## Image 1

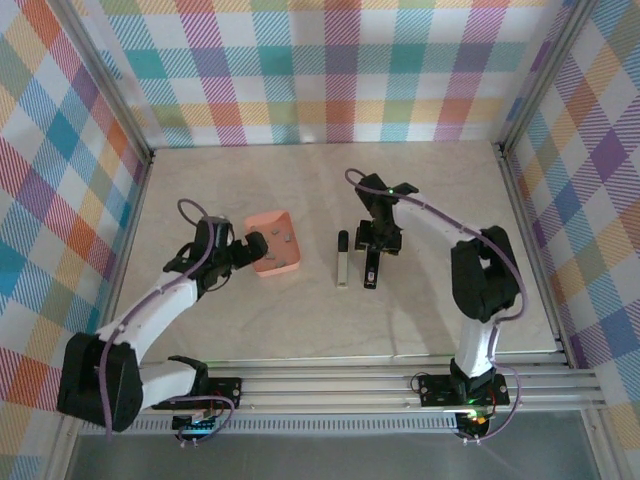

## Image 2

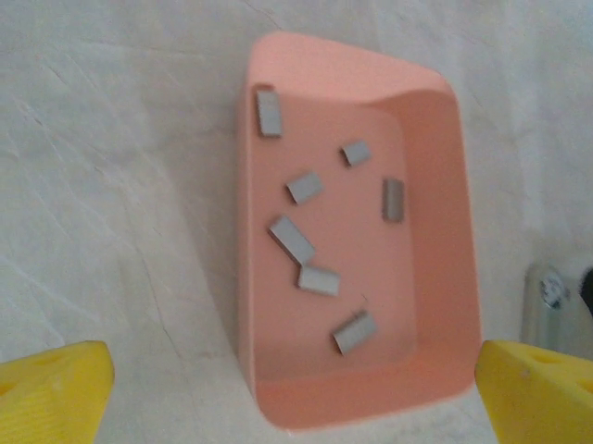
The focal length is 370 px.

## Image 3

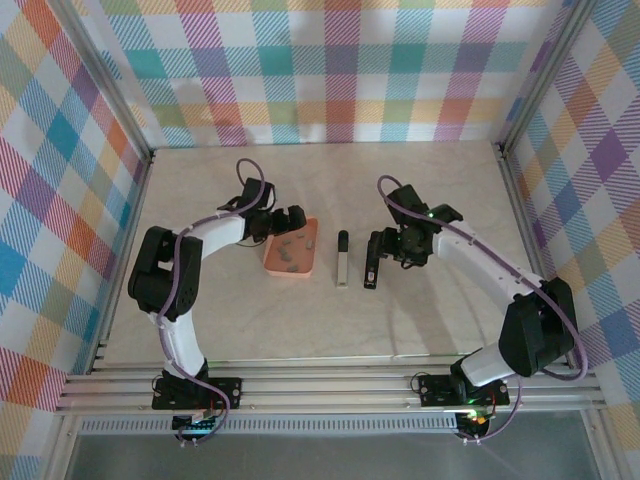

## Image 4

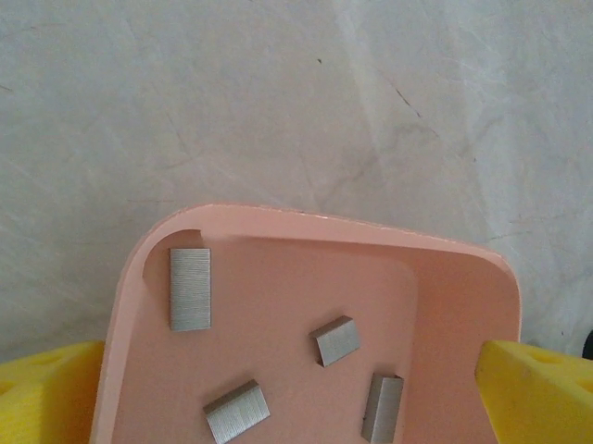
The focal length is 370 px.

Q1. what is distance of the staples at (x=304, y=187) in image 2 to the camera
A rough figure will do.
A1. Relative to the camera, the staples at (x=304, y=187) in image 2 sits at a depth of 211 millimeters.

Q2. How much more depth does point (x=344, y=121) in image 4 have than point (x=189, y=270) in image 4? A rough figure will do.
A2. Measured from the camera, point (x=344, y=121) in image 4 sits behind point (x=189, y=270) in image 4 by 30 millimeters.

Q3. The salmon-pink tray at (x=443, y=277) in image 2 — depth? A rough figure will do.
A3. Judging by eye, the salmon-pink tray at (x=443, y=277) in image 2 is 217 millimeters from the camera.

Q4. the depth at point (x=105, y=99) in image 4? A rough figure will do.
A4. Relative to the camera, point (x=105, y=99) in image 4 sits at a depth of 110 millimeters.

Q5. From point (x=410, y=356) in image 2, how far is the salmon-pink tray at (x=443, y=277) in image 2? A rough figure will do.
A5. The real-world distance between point (x=410, y=356) in image 2 and the salmon-pink tray at (x=443, y=277) in image 2 is approximately 53 millimeters.

